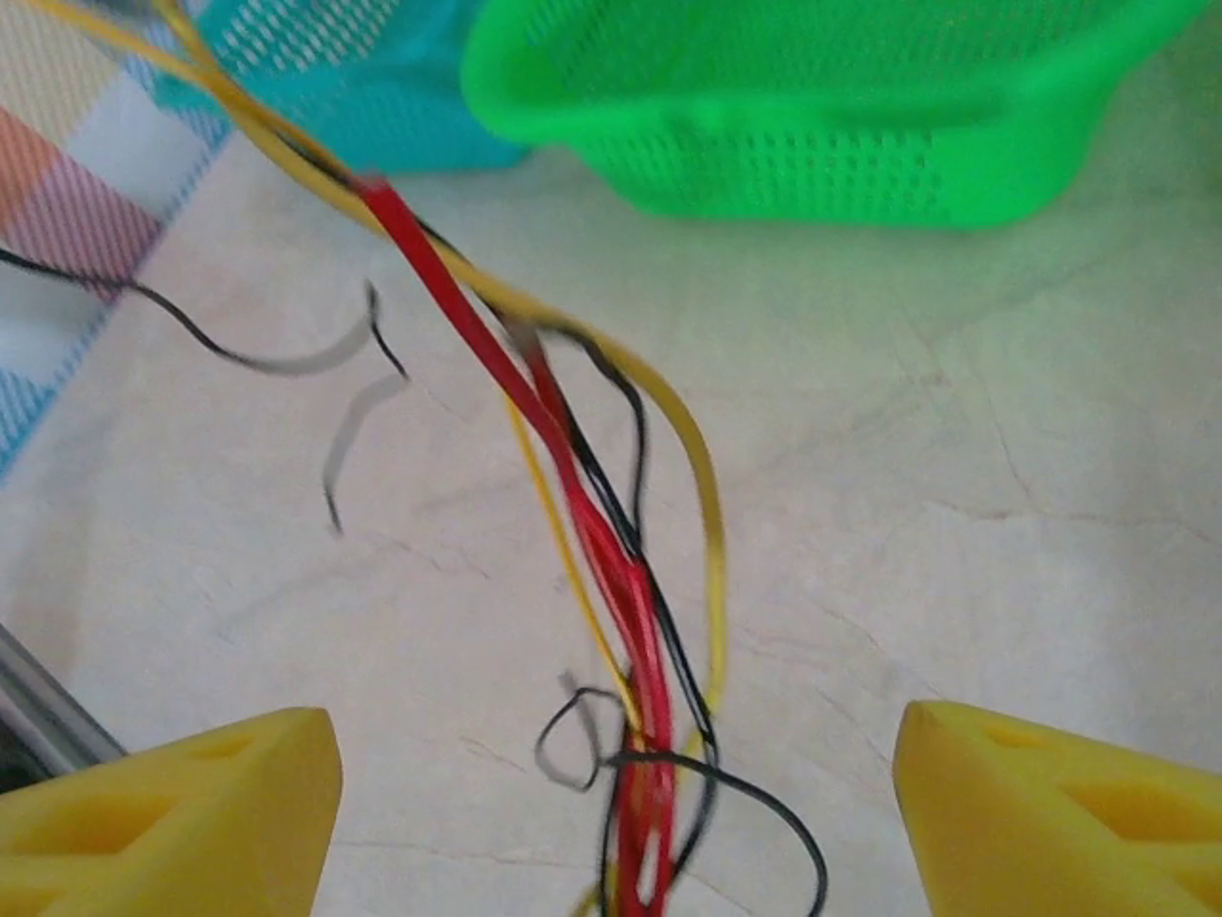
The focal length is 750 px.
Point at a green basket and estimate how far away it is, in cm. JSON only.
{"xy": [930, 113], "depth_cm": 19.8}
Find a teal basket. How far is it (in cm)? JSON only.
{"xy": [363, 71], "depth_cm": 34.2}
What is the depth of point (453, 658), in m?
0.310
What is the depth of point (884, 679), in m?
0.233
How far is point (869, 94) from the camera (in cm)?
20.4
